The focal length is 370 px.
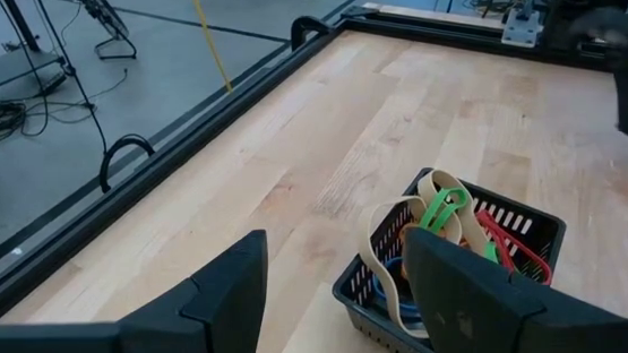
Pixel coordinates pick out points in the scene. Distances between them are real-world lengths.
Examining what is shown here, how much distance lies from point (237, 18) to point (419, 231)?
137.25 inches

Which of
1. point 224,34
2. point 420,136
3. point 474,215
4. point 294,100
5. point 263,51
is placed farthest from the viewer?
point 224,34

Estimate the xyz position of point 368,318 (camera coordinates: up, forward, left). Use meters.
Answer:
(-0.084, 0.218, -0.032)

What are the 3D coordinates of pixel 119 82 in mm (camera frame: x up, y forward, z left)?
(616, 2324, 1270)

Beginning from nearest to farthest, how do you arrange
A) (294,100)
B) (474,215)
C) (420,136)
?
(474,215), (420,136), (294,100)

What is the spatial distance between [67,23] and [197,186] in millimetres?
3630

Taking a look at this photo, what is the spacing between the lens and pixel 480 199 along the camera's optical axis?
29.6 centimetres

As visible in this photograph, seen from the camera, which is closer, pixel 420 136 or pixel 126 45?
pixel 420 136

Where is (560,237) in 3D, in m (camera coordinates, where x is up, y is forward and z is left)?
(-0.042, 0.260, -0.172)

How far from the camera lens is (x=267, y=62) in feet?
8.284

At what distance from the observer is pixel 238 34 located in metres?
2.915

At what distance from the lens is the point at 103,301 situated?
27.0 centimetres

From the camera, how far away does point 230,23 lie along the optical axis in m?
3.113

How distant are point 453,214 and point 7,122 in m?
2.478

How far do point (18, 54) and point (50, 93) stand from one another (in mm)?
488

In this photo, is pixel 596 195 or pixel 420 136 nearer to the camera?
pixel 596 195

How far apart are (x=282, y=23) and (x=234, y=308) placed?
10.867 ft

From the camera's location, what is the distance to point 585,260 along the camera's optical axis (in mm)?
307

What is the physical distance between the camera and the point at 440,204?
272 millimetres

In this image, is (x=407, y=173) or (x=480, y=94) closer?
(x=407, y=173)

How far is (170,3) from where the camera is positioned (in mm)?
3509

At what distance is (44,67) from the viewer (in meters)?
2.349

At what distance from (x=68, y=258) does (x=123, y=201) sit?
67 mm
